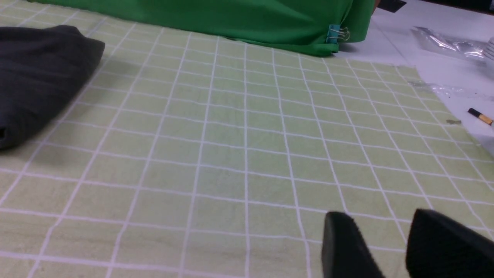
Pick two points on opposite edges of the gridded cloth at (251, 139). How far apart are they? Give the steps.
Real span ≈ 53.1 cm
Edges: (34, 139), (472, 139)
Span in the image = 472 - 34 = 438 px
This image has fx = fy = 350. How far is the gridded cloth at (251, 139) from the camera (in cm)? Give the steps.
Distance = focal length * real span / span in the image = 350 * 53.1 / 438 = 42.4 cm
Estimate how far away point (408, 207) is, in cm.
35.4
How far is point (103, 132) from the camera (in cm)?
35.9
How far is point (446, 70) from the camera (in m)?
0.686
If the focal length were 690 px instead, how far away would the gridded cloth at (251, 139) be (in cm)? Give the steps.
Distance = focal length * real span / span in the image = 690 * 53.1 / 438 = 83.7 cm
